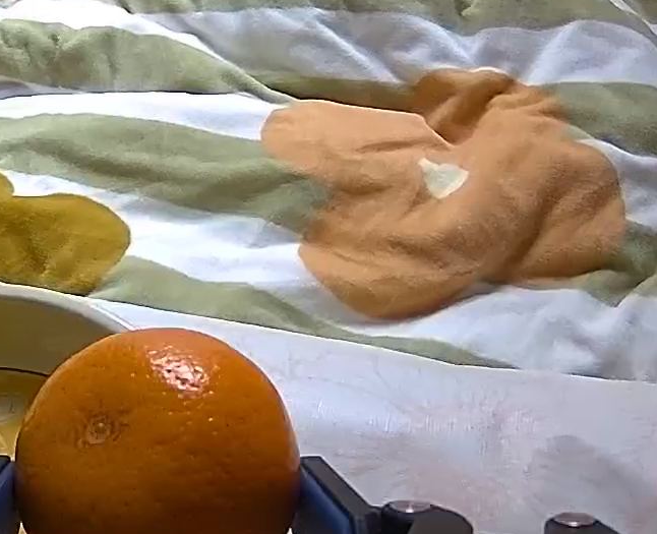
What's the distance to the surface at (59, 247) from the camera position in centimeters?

The photo places the surface at (59, 247) at a depth of 54.2 centimeters.

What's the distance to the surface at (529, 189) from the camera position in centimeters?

The photo places the surface at (529, 189) at a depth of 54.2 centimeters.

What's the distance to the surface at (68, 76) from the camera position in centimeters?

The photo places the surface at (68, 76) at a depth of 68.2 centimeters.

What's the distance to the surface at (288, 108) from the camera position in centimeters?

The photo places the surface at (288, 108) at a depth of 61.5 centimeters.

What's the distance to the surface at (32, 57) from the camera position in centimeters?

The photo places the surface at (32, 57) at a depth of 69.4 centimeters.

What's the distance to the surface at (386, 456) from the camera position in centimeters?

The photo places the surface at (386, 456) at a depth of 24.1 centimeters.

